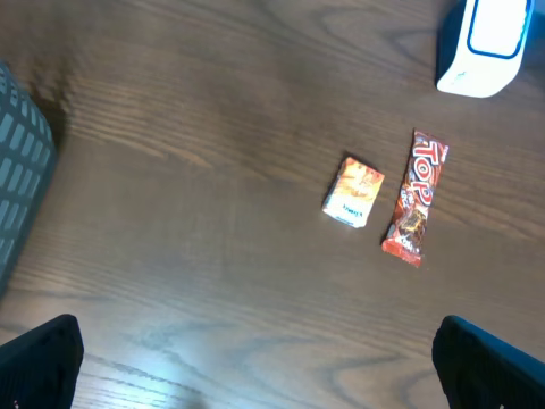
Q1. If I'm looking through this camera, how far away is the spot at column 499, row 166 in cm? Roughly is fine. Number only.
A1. 53

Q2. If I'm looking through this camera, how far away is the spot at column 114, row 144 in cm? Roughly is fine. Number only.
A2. 45

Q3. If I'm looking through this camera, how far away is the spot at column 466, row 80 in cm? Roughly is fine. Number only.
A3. 50

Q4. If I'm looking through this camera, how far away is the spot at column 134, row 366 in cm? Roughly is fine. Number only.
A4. 42

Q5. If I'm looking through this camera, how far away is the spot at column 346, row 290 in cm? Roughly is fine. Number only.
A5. 47

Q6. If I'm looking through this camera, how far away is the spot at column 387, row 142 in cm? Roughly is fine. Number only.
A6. 51

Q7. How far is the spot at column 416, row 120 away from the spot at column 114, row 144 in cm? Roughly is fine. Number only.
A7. 40

